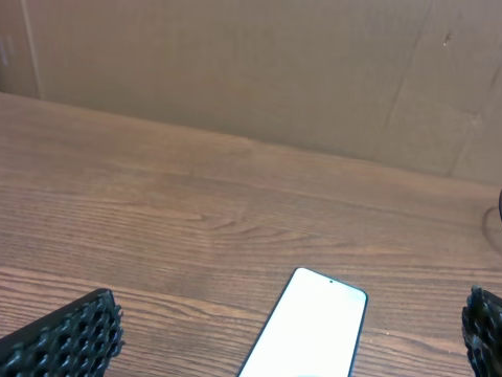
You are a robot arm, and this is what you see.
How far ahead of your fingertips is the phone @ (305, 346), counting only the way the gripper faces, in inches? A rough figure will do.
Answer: Depth-wise, along the approach, the phone @ (305, 346) lies in front of the fingers by 4 in.
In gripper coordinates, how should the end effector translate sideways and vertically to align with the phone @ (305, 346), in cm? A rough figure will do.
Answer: To line the gripper up with the phone @ (305, 346) in its own frame, it should move 2 cm to the right and 16 cm down.
